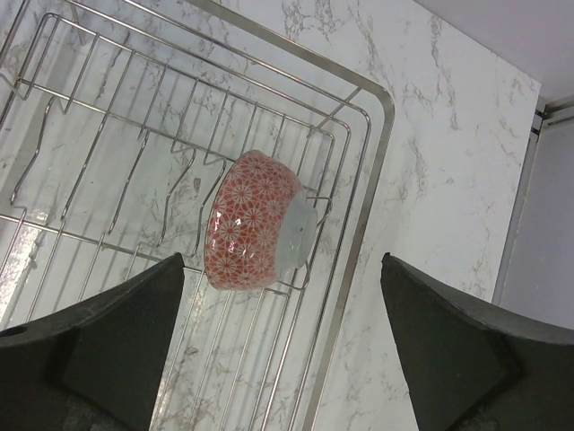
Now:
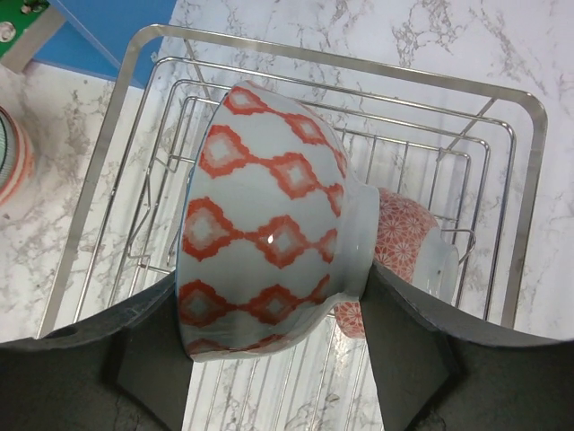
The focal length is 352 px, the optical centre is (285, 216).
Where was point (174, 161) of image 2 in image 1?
[24, 86]
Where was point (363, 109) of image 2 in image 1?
[248, 74]
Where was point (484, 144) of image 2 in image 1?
[347, 127]
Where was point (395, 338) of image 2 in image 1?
on the gripper
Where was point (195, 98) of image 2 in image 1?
[57, 17]
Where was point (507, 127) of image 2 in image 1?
[365, 115]
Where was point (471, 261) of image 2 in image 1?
[325, 228]
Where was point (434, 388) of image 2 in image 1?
on the gripper
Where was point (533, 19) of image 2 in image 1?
[393, 32]
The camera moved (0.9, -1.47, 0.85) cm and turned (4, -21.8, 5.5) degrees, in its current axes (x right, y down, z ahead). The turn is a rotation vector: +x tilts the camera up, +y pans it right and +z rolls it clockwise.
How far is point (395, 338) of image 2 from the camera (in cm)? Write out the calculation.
Same point in image 1: it moves with the camera, so can't triangulate
Depth by eye ≈ 9.7 cm
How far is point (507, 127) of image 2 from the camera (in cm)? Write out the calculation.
Same point in image 1: (365, 115)
Lens distortion: small
Corrected for the turn = (365, 115) rotated by (-4, 21.8, -5.5) degrees = (513, 111)
Parallax in y = 111 - 127 = -16 px
Pixels from centre = 111 - 216 = -105 px
Depth = (focal length * move down - pixels from centre * move ahead) / parallax = (352 * (-1.47) - (-105) * 0.85) / (-16) = (-517.44 - (-89.25)) / (-16) = -428.19 / (-16) = 26.8 cm
